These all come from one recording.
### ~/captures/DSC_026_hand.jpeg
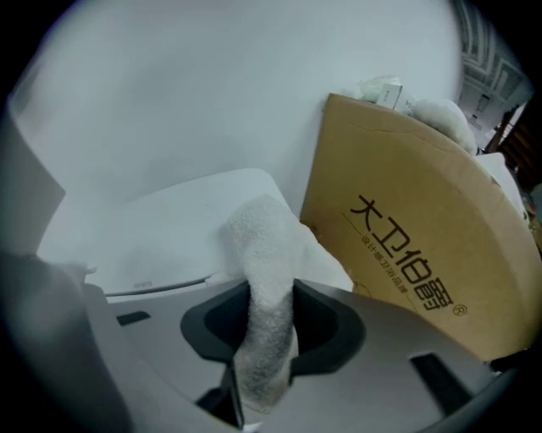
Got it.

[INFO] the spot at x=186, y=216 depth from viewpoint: 0.169 m
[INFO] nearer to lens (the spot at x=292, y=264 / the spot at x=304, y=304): The spot at x=304, y=304
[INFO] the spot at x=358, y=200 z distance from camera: 0.297 m
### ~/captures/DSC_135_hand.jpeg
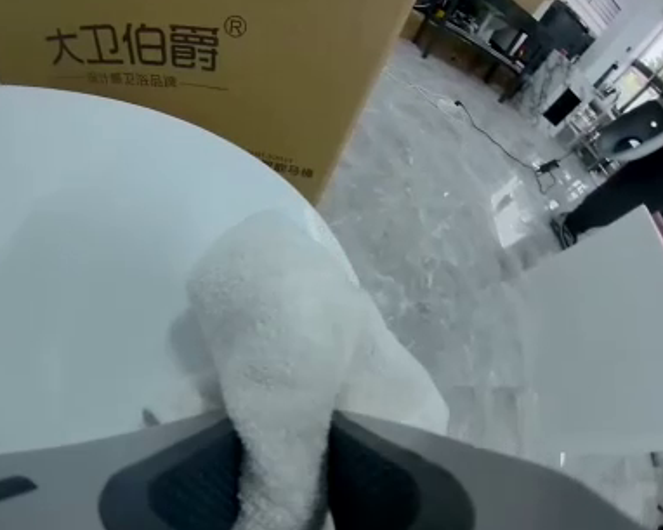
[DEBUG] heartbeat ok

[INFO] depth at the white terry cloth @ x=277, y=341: 0.100 m
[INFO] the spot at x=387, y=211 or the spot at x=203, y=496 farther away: The spot at x=387, y=211
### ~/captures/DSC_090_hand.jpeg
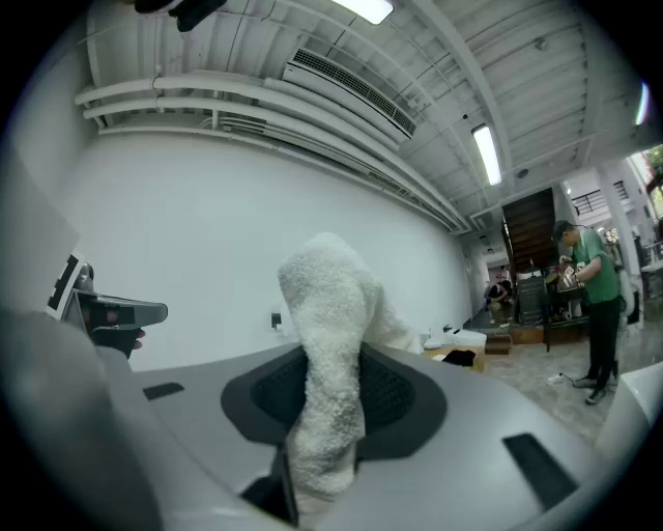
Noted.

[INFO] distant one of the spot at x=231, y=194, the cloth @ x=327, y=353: The spot at x=231, y=194
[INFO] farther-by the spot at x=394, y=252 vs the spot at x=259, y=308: 0.857 m
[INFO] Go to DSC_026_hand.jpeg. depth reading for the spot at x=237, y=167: 0.348 m
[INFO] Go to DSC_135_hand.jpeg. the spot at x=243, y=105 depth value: 0.415 m
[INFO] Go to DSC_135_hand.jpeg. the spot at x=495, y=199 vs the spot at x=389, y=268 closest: The spot at x=389, y=268
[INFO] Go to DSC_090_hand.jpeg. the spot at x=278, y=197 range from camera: 1.144 m
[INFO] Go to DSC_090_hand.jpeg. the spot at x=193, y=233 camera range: 0.782 m
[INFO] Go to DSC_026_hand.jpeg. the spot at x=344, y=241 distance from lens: 0.387 m
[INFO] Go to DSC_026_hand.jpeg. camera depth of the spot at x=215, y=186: 0.208 m
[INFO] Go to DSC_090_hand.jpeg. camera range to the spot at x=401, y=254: 1.869 m
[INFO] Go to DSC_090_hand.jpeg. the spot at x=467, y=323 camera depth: 2.946 m
